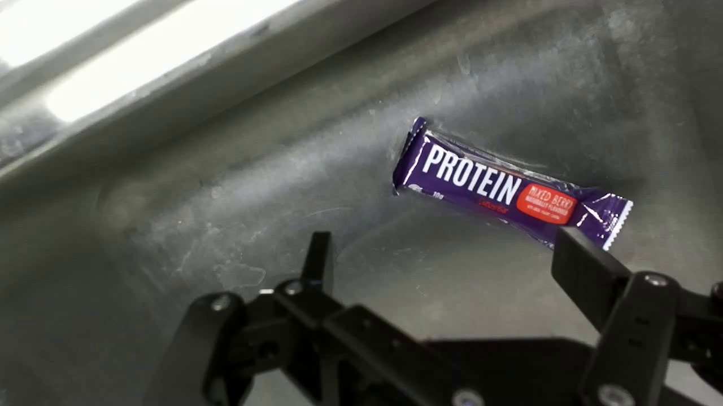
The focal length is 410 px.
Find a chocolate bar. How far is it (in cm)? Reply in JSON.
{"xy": [445, 170], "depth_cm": 25.0}
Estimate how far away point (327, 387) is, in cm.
10.0
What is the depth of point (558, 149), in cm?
25.9
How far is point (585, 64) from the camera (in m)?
0.243
